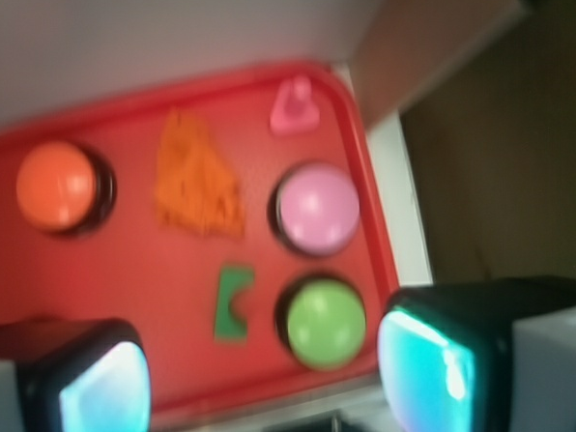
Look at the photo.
From the look of it, pixel [133, 287] is twenty-eight centimetres from the camera.
Seen from the camera, pixel [513, 235] lies at a depth of twenty-eight centimetres.
The distance from the camera to pixel [302, 249] is twenty-eight centimetres.
The camera is separated from pixel [243, 398] by twenty-eight centimetres.
Measured from the camera, pixel [187, 70] is twenty-seven centimetres away.
Seen from the camera, pixel [287, 391] lies at a depth of twenty-eight centimetres.
